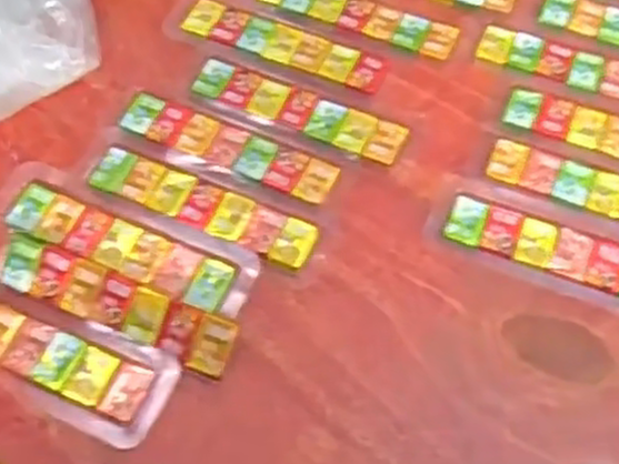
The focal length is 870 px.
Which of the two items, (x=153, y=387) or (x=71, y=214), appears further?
(x=71, y=214)

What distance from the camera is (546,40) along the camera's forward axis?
0.495 m

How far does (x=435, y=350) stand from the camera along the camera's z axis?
408mm

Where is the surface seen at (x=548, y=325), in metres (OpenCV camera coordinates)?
(0.112, 0.044, 0.415)

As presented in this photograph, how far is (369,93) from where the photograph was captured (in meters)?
0.480

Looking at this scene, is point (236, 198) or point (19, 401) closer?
point (19, 401)

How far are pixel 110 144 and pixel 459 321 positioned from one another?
202 mm

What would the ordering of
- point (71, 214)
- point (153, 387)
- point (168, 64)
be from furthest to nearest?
point (168, 64)
point (71, 214)
point (153, 387)

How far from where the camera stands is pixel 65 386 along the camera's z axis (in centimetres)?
38.9

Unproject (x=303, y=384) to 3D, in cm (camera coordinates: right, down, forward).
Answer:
(-0.3, 7.0, 39.9)

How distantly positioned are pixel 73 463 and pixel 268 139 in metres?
0.189

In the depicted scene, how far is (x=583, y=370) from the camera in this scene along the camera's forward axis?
0.407 m

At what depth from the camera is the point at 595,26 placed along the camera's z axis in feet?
1.644

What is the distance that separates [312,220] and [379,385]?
0.089 m

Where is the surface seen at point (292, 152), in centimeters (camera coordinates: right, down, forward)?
(-0.9, -4.2, 45.3)

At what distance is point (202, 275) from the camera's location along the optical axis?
16.39 inches

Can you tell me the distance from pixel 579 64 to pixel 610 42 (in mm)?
25

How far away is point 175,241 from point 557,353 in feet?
0.621

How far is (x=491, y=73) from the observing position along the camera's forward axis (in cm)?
48.6

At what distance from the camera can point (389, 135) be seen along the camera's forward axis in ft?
1.509

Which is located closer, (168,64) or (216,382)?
(216,382)

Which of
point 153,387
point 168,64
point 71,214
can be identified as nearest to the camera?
point 153,387

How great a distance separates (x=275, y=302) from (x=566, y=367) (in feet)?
0.453
